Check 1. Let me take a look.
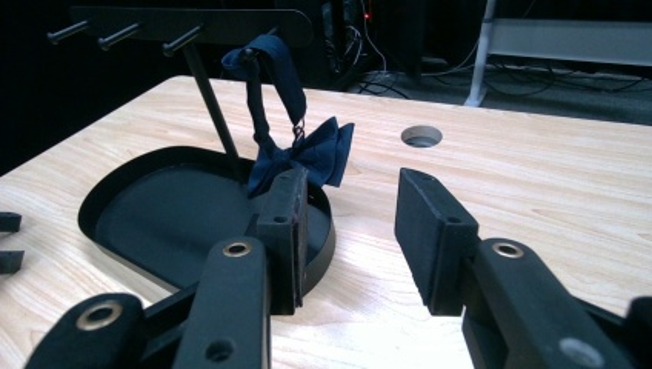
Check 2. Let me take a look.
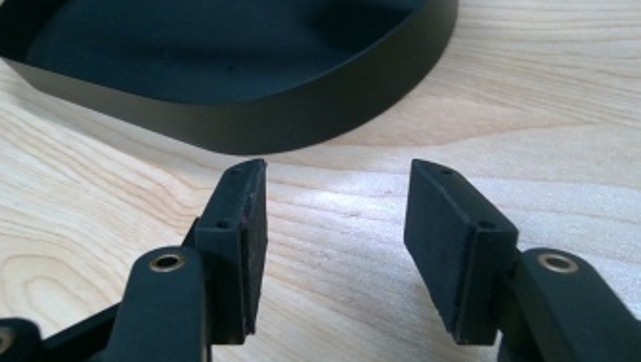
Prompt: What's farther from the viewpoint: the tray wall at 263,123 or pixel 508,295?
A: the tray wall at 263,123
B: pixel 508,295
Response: A

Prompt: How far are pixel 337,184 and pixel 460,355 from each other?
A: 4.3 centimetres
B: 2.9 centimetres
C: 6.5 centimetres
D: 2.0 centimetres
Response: C

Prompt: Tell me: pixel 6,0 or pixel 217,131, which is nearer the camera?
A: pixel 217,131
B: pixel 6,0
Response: A

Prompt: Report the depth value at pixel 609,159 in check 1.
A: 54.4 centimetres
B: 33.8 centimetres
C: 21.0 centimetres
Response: B

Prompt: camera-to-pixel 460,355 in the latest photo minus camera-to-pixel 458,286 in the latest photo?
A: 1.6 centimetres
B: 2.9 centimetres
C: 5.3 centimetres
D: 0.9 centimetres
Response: B

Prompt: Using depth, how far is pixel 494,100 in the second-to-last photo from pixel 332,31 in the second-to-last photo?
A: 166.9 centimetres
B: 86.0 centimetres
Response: B

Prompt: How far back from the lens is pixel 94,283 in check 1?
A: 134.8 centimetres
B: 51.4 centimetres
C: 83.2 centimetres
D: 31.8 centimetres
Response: D

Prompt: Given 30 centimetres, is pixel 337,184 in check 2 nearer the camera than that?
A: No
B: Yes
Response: B

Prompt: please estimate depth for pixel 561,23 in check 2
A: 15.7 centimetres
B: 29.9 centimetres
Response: A

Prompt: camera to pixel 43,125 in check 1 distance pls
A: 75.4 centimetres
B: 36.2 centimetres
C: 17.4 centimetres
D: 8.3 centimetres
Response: A

